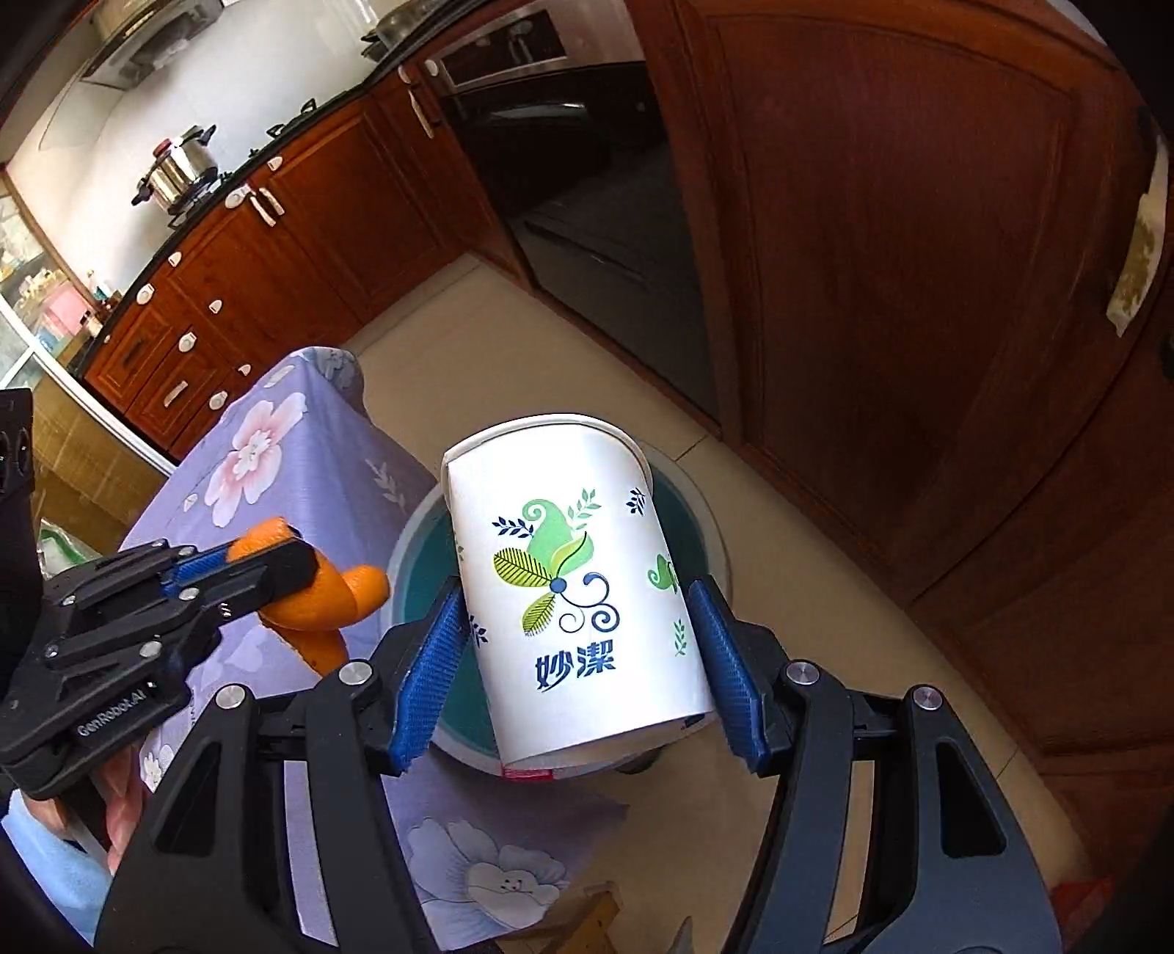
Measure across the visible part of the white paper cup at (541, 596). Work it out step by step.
Real span ≈ 4.7 cm
Opposite edges: (471, 615), (670, 562)
Span in pixels = sqrt((670 - 471)^2 + (615 - 562)^2) = 206 px
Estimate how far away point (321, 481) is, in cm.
33.2
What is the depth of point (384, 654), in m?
0.08
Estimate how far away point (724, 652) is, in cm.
8.5
